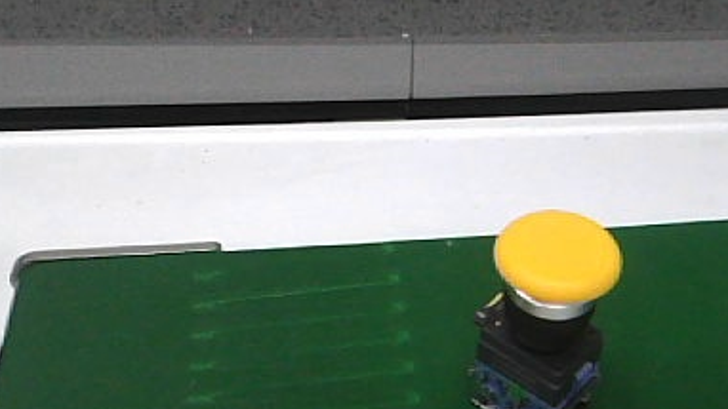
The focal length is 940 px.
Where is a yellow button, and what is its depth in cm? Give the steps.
Location: (555, 255)
Opposite edges: (494, 256), (620, 256)
Span in pixels = 620 - 494 = 126 px
Actual span ~ 3.9 cm
Depth = focal length * actual span / span in pixels = 940 * 3.9 / 126 = 29.1 cm
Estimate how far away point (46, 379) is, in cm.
33.0
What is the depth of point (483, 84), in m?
0.56
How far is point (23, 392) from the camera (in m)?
0.33
